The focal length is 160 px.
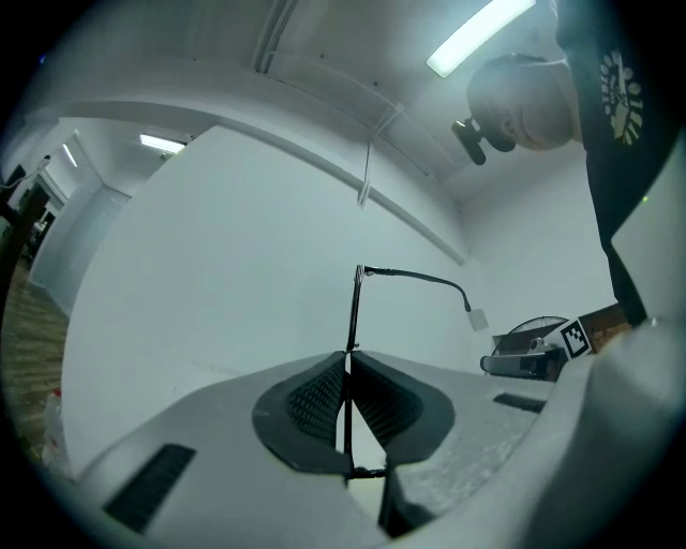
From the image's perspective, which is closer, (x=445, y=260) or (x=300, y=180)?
(x=300, y=180)

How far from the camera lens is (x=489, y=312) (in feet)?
3.798

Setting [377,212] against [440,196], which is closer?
[377,212]

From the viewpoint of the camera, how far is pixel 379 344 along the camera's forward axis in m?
0.691

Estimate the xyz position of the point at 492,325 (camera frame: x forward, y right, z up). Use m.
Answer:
(1.093, 1.301, -0.462)

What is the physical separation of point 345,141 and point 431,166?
1.165 metres

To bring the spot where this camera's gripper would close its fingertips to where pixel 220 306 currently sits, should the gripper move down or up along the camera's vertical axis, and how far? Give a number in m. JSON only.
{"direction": "down", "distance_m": 0.053}

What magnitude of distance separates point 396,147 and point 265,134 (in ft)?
4.693

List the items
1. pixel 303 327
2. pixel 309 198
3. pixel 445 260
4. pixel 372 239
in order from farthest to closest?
pixel 445 260, pixel 372 239, pixel 309 198, pixel 303 327

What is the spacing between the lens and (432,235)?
120.7cm

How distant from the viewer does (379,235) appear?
0.929 meters

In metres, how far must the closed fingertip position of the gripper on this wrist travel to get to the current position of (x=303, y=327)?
0.493

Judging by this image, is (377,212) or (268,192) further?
(377,212)

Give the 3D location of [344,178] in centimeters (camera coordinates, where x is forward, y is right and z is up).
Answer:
(92.0, 0.2, 58.5)

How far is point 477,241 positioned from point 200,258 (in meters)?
2.250

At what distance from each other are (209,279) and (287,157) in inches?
29.98

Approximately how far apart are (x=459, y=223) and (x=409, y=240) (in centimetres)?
119.5

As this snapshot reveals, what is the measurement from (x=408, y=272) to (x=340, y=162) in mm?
800

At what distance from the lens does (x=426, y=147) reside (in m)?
1.432

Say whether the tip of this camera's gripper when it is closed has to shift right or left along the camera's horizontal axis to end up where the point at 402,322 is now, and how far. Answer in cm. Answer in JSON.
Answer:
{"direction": "right", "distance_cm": 29.7}

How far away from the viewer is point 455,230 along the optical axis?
5.016 ft

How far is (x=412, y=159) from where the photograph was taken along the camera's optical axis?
1573mm

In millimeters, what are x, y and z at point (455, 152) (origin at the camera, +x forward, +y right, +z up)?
(1408, 1287, 1401)

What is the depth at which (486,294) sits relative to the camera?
4.081 ft

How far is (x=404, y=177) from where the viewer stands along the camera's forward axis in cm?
130.6

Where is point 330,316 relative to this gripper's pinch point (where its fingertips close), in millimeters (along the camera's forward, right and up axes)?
(510, -61, -119)

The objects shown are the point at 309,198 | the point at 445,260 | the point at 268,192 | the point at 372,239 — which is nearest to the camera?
the point at 268,192
